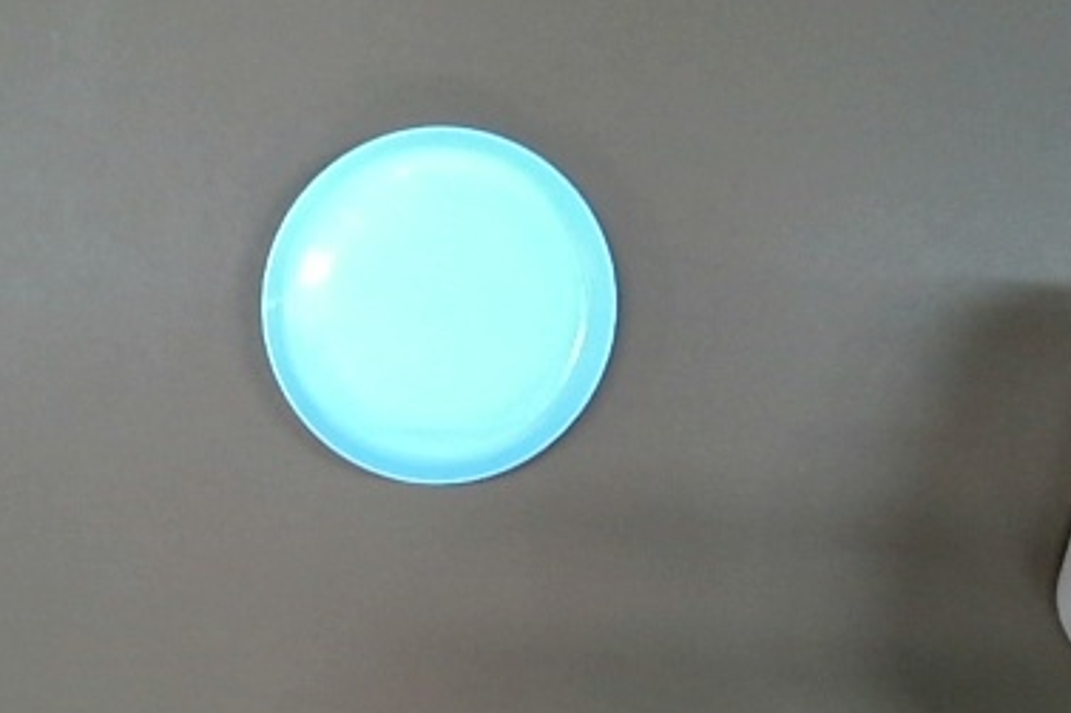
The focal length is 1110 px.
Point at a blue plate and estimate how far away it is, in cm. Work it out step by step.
Pixel: (436, 279)
Endpoints: (438, 129), (438, 484)
Apparent size = 484 - 129 = 355 px
Physical size: about 18.6 cm
Distance = focal length * physical size / apparent size = 1110 * 18.6 / 355 = 58.2 cm
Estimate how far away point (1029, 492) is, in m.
0.603
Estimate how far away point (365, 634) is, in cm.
61.9
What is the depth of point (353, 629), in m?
0.619
